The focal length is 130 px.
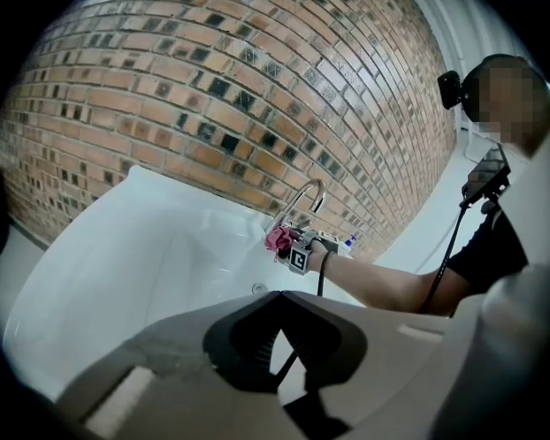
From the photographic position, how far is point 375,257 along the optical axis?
1.140 m

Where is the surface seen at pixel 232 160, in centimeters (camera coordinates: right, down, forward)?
(-13.0, -18.2, 37.5)

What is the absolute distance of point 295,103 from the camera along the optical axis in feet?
1.046

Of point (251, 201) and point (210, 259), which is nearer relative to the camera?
point (210, 259)

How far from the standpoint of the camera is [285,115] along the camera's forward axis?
1.095 ft

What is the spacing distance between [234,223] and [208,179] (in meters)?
0.166

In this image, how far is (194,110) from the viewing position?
0.265m

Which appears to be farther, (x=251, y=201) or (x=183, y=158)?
(x=251, y=201)

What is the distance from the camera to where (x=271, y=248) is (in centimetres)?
43.2

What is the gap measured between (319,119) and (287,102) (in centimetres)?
11.8

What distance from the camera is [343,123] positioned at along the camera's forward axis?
38.0cm

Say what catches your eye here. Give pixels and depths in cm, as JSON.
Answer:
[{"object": "faucet", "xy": [294, 202], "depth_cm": 43.2}]

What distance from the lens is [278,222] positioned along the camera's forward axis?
0.463 meters

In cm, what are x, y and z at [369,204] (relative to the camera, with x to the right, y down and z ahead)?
(52.8, -8.8, 65.7)

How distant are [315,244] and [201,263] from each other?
0.302 m

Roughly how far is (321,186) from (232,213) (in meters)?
0.294

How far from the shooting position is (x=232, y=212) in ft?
1.445
